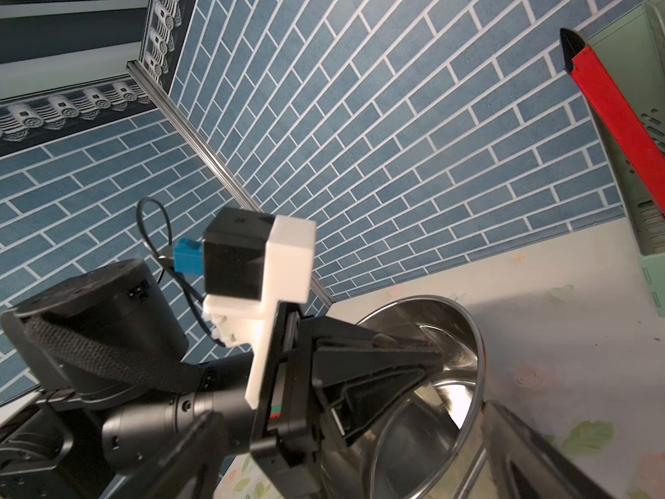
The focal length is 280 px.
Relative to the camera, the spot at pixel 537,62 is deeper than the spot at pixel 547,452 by 38.4 centimetres.
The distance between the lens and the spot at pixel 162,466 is 6.9 centimetres.
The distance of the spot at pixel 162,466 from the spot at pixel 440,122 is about 64.4 centimetres.
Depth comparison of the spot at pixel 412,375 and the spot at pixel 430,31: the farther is the spot at pixel 430,31.
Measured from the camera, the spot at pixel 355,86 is 61.6 centimetres away.
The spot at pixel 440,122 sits 57.6 centimetres from the camera.
